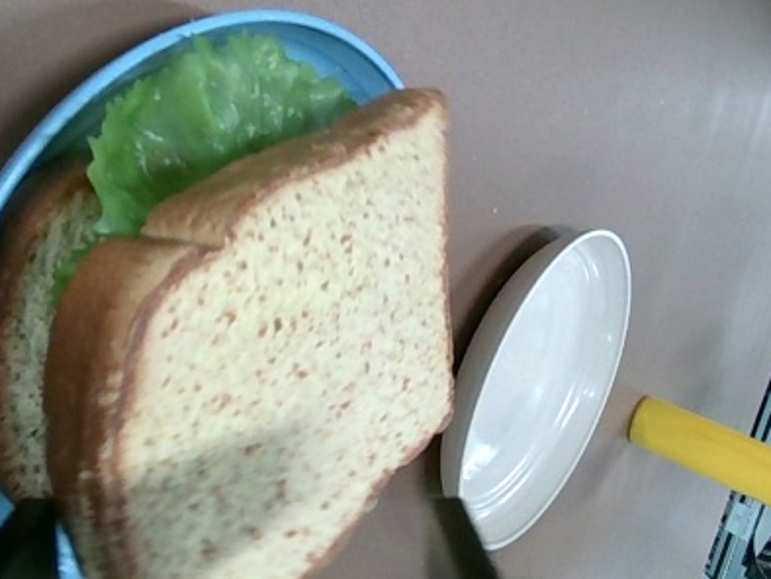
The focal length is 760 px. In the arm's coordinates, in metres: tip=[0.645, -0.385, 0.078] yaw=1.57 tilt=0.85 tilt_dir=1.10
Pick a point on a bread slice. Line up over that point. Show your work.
Bread slice: pixel (249, 360)
Going straight down, the gripper lands at: (227, 510)
Gap right in the picture ≈ 0.010 m
Gap up in the picture ≈ 0.034 m
Picture right, in the arm's axes = (cos(yaw), sin(yaw)) = (cos(1.57), sin(1.57)) = (0.001, 1.000)
Picture up, in the arm's axes = (-sin(yaw), cos(yaw)) = (-1.000, 0.001)
Move = gap right · picture right + gap up · picture up = 0.010 · (0.001, 1.000) + 0.034 · (-1.000, 0.001) = (-0.034, 0.010) m
Goal = tip + move = (0.645, -0.385) + (-0.034, 0.010) = (0.611, -0.375) m
Length of the move = √((-0.034)² + 0.010²) = 0.035 m
Lined up before moving (within 0.02 m)? 0.035 ≥ 0.02, so no
